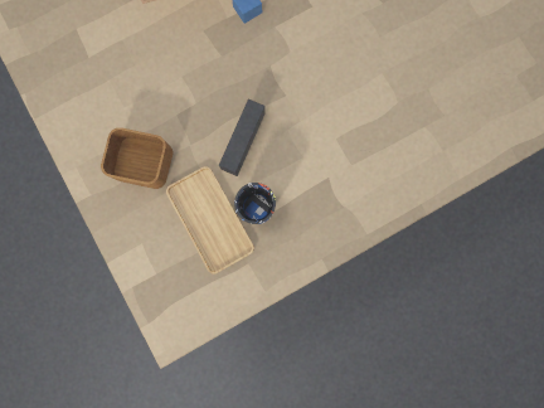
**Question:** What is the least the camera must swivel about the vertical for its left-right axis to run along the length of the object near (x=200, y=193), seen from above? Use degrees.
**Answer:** 60 deg

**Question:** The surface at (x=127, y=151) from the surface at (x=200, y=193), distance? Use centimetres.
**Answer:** 14 centimetres

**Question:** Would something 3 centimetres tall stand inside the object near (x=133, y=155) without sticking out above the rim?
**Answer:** Yes

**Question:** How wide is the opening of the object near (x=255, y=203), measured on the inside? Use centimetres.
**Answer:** 5 centimetres

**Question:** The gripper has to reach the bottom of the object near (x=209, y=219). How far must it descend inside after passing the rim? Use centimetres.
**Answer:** 1 centimetre

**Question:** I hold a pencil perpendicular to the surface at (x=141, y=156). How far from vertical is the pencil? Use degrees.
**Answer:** 0 deg

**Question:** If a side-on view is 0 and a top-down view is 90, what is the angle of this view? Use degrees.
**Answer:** 85 deg

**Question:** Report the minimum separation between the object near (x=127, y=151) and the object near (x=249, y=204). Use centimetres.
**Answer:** 13 centimetres

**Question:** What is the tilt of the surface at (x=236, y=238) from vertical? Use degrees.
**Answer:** 89 deg

